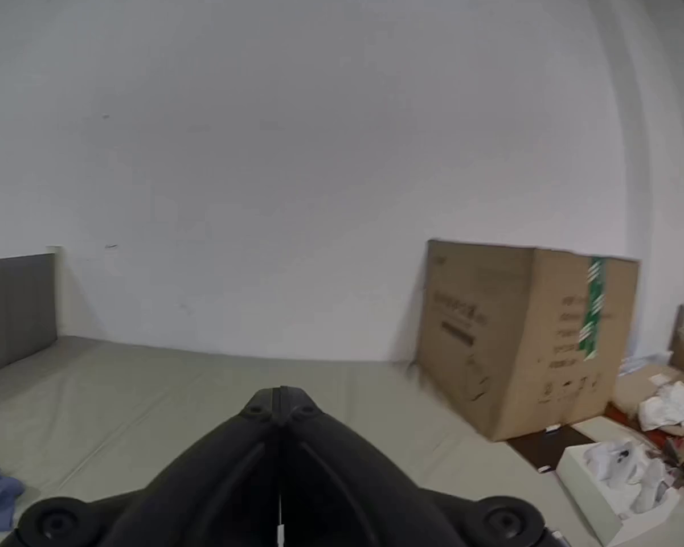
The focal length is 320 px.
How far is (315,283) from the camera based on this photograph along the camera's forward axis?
120.2cm

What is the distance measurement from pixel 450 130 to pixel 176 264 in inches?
48.07

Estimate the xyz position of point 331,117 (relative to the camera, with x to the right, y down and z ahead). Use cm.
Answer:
(-2.4, -58.7, 113.3)

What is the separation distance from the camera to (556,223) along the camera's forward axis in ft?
4.51

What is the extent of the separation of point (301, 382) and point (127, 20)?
1676 mm

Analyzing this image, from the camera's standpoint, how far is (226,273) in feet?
3.72

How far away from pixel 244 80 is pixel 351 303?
3.144ft

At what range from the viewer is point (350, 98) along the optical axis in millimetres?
1137

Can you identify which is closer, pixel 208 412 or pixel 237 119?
pixel 208 412

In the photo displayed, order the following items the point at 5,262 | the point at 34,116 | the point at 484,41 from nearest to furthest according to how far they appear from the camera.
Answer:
the point at 5,262 → the point at 34,116 → the point at 484,41

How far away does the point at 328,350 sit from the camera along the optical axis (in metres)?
1.25

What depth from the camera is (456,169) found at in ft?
4.10

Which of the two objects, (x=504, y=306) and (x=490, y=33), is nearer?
(x=504, y=306)

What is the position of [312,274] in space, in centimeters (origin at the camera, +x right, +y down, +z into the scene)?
(-10.7, 0.2, 119.6)

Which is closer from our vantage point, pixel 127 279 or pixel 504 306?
pixel 504 306

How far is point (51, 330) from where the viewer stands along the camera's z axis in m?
0.90

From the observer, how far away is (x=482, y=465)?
633 millimetres

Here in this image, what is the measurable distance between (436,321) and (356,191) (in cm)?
56.1

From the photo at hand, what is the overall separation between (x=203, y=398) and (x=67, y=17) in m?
1.85

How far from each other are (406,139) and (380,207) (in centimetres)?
29.5

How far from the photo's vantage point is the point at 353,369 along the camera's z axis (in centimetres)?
116.8

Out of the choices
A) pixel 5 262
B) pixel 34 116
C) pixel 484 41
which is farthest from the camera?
pixel 484 41

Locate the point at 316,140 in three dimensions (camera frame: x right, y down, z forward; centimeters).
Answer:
(-8.1, -49.4, 113.4)
